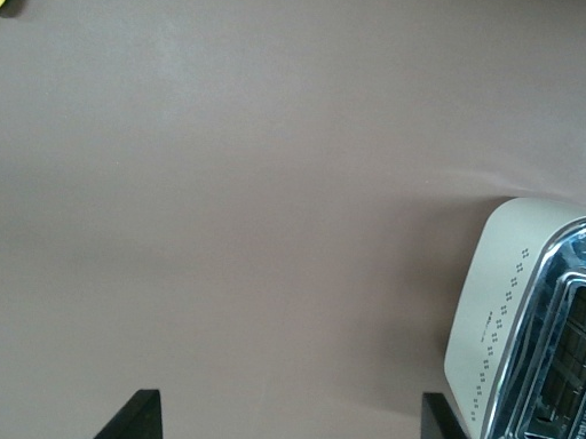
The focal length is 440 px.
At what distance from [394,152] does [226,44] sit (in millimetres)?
225

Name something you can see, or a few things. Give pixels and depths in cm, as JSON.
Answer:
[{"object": "toaster", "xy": [527, 330], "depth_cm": 33.8}]

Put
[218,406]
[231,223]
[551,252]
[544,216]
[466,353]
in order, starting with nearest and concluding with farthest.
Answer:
[551,252] < [544,216] < [466,353] < [231,223] < [218,406]

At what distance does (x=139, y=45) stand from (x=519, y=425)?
54.8 cm

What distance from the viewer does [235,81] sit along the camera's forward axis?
515 mm

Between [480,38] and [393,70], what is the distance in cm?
9.9

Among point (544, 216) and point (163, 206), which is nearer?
point (544, 216)

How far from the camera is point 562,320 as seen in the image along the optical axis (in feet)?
1.077

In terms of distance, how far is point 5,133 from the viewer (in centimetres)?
55.8

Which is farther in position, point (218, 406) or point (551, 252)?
point (218, 406)

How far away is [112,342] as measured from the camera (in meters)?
0.580

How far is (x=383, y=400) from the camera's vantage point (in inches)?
21.48

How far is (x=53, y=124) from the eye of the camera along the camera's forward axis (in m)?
0.549

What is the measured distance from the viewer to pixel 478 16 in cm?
47.3

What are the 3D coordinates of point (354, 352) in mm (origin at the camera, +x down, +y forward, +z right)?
(166, 542, 77)

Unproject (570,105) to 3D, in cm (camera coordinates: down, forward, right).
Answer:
(-12.6, 47.2, 30.7)

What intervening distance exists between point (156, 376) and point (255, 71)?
0.402m

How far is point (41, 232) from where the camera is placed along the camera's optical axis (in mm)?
571
